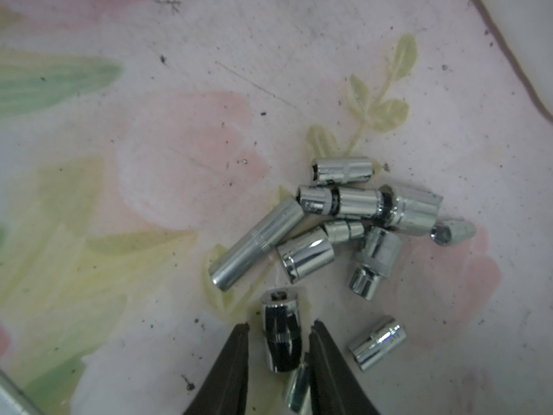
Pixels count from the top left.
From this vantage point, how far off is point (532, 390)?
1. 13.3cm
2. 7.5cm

1.

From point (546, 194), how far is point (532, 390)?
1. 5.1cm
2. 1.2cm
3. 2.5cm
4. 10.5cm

4.

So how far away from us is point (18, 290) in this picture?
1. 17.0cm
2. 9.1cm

2.

